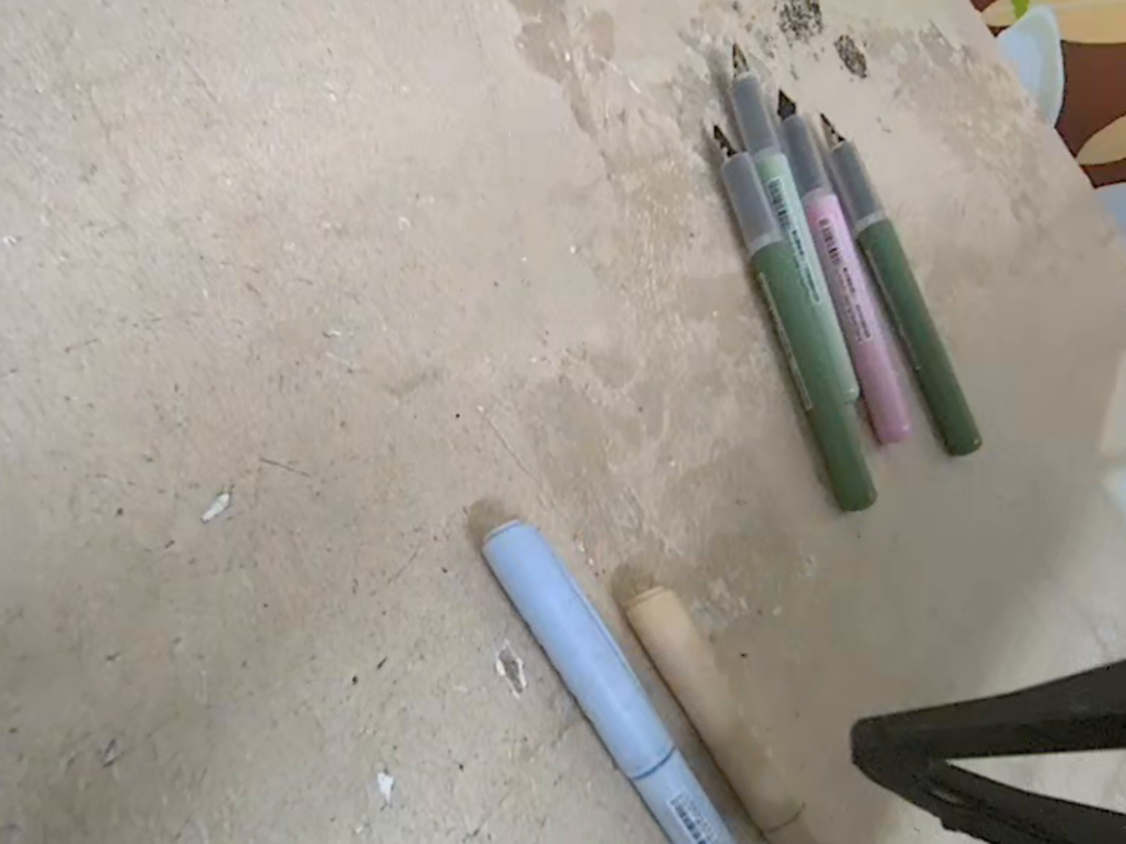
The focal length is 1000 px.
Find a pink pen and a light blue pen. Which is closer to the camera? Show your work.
Pink pen: pixel (879, 372), depth: about 31.6 cm
Light blue pen: pixel (553, 606), depth: about 21.5 cm
Depths: 21.5 < 31.6
Answer: light blue pen
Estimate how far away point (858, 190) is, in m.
0.351
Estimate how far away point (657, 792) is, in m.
0.215
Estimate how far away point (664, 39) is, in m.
0.333
